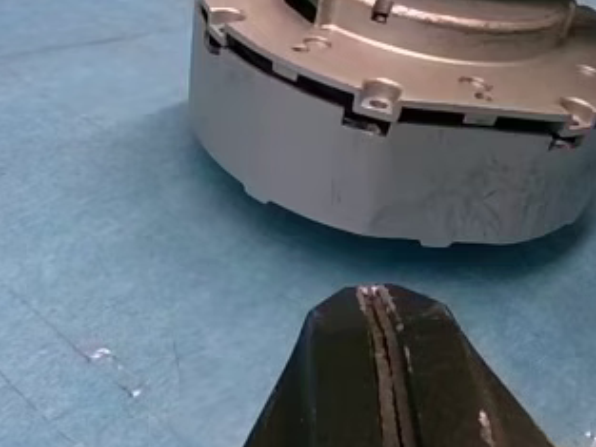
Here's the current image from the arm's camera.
In this image, the depth of point (256, 172) is roughly 141 millimetres.
The distance from point (311, 368) to point (244, 330) is 55 millimetres.
From the viewpoint of this photo, point (273, 242) is 150 millimetres away.
